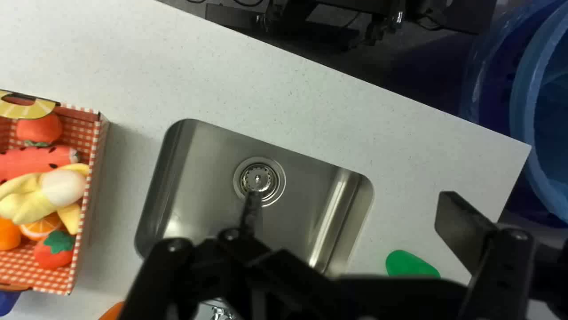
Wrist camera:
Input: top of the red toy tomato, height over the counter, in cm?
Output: 8.5 centimeters
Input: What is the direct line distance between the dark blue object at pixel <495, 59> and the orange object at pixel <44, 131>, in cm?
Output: 93.1 centimeters
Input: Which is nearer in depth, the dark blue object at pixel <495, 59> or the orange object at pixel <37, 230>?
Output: the orange object
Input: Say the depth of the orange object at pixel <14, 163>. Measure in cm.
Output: 46.0 centimeters
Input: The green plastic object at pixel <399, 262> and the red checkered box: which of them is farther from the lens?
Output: the green plastic object
